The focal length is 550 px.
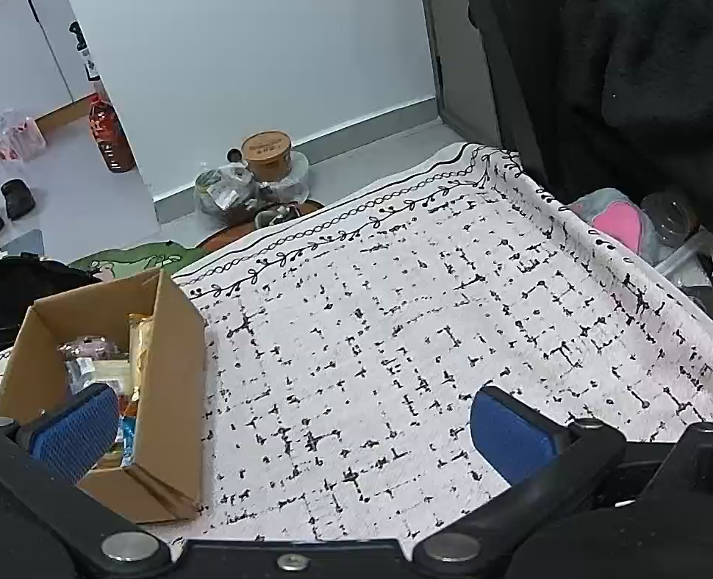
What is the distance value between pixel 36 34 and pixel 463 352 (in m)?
2.47

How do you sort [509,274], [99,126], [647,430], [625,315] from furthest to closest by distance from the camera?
[99,126]
[509,274]
[625,315]
[647,430]

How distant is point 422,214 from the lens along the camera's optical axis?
57.5cm

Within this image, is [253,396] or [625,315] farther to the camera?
[253,396]

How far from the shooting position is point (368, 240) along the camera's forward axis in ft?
1.85

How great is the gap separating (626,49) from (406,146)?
122.6cm

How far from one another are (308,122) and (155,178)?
0.47m

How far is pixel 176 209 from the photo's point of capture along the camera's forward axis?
1513 mm

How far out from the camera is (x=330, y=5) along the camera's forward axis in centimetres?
134.5

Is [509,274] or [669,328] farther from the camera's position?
[509,274]

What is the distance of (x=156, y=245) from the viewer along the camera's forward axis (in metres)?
1.44

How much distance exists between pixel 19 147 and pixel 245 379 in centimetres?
222.6

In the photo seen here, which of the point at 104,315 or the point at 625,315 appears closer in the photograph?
the point at 625,315

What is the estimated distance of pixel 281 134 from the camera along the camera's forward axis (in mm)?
1425

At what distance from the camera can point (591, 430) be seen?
0.09m

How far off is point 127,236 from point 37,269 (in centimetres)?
38.2

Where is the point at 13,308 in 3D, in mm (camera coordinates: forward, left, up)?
(1045, 752, -53)

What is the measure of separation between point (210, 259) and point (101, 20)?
3.072 feet

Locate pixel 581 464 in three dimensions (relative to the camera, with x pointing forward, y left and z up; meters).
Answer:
(0.079, -0.036, -0.028)

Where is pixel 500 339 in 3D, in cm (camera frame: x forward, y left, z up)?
(44.5, -12.0, -4.2)

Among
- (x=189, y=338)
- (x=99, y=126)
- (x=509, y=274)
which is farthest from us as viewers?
(x=99, y=126)

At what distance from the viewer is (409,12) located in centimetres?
143.6

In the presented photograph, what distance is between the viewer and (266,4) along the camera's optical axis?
127.9 cm
